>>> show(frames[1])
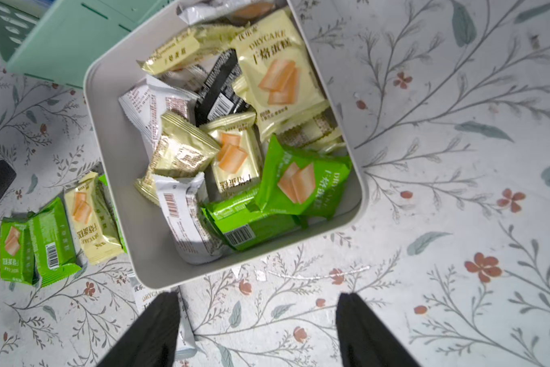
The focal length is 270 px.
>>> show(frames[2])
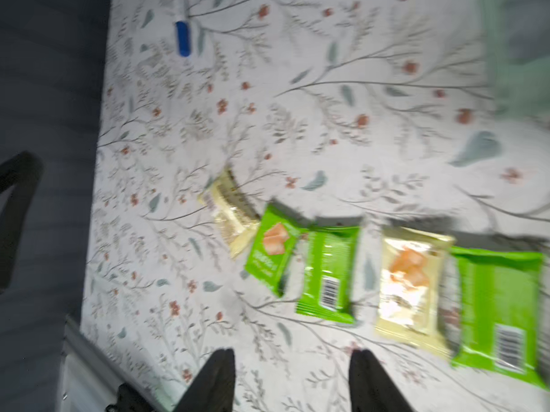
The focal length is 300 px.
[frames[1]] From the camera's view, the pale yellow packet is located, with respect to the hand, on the left.
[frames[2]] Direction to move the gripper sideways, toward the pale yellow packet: right.
